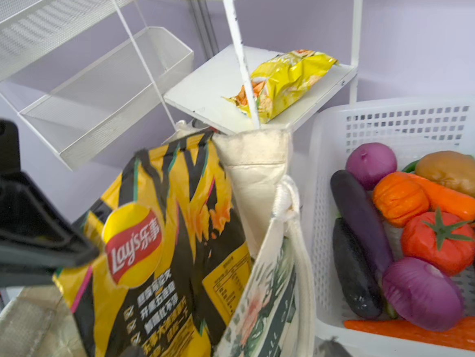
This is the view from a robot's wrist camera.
**Would taping a card over the right half of the image leave the purple onion at <423, 295> mostly uncovered?**
No.

**Looking through the wrist camera, on which side of the gripper would you not find the purple onion at <423, 295>: right or left?**
Left.

**Which way should the gripper move sideways to bump into the eggplant at <358, 282>, left or right, from the camera's view?**
Right.

